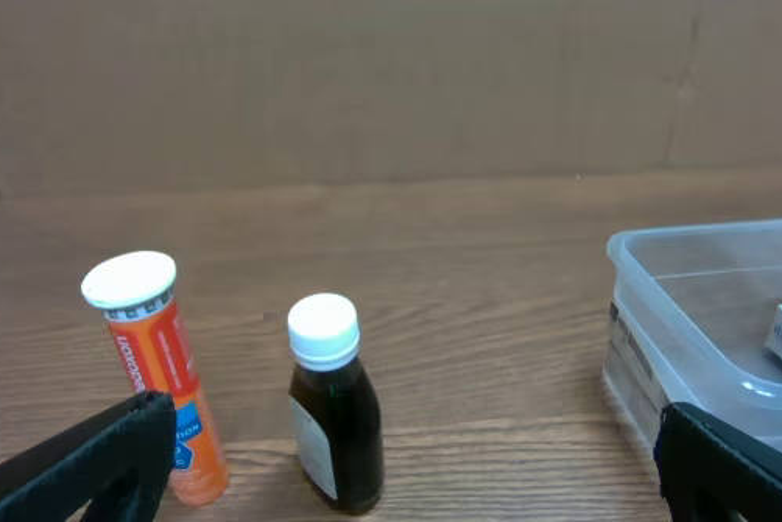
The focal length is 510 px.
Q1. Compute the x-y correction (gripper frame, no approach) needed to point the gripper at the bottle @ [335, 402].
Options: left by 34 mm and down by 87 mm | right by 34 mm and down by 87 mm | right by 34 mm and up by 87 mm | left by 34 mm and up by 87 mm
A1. left by 34 mm and down by 87 mm

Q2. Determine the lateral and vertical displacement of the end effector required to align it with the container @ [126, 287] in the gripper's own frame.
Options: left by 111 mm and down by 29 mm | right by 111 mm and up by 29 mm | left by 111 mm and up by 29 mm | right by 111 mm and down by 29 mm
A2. left by 111 mm and down by 29 mm

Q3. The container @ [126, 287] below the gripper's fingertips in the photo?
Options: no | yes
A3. no

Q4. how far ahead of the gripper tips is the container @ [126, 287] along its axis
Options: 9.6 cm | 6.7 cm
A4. 9.6 cm

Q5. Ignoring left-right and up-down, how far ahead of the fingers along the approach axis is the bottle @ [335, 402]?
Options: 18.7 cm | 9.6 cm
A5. 9.6 cm

